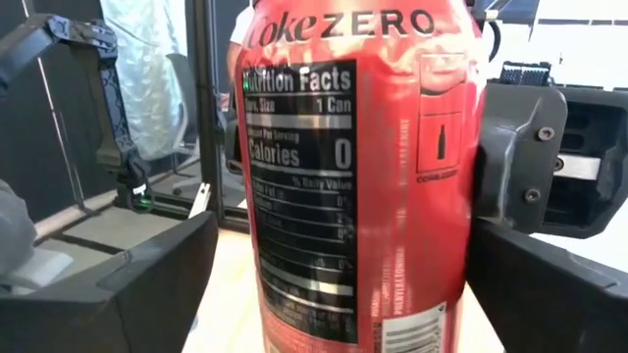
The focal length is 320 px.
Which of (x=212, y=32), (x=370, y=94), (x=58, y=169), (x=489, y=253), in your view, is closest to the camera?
(x=370, y=94)

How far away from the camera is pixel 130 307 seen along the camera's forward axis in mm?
62

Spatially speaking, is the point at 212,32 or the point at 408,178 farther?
the point at 212,32

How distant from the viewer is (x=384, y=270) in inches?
2.90

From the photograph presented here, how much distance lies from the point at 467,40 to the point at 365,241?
5.0cm

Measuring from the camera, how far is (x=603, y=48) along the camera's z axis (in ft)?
10.271

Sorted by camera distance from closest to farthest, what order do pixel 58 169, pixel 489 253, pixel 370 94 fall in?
pixel 370 94
pixel 489 253
pixel 58 169

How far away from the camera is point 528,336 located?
75 millimetres

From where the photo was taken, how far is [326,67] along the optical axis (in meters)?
0.064

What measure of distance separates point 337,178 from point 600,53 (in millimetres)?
4382

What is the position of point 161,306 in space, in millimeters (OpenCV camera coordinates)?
(-35, 31, 73)

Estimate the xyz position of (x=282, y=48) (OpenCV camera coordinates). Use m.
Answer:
(-0.006, -0.027, 0.068)

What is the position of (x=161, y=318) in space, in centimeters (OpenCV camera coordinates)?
(-3.5, 3.3, 7.3)

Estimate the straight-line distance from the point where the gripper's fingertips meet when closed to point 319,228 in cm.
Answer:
3.7

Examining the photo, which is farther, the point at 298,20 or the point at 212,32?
the point at 212,32

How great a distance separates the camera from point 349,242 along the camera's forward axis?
0.073 meters

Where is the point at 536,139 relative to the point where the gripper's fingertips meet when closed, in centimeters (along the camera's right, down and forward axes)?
(7.8, -3.2, 1.5)

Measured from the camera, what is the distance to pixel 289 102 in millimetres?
69

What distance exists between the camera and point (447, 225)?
7.7 centimetres

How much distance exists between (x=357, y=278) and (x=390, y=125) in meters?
0.036

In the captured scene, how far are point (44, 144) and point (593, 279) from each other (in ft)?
7.797

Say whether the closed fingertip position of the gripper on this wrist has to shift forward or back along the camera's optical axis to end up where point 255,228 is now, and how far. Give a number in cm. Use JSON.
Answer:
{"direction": "back", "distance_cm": 2.2}

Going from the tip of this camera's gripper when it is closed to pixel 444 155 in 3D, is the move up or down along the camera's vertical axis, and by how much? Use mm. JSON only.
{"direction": "up", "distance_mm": 23}

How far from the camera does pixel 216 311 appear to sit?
476 millimetres

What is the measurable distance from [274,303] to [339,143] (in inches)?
1.91

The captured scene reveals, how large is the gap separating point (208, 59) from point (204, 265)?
0.504 m
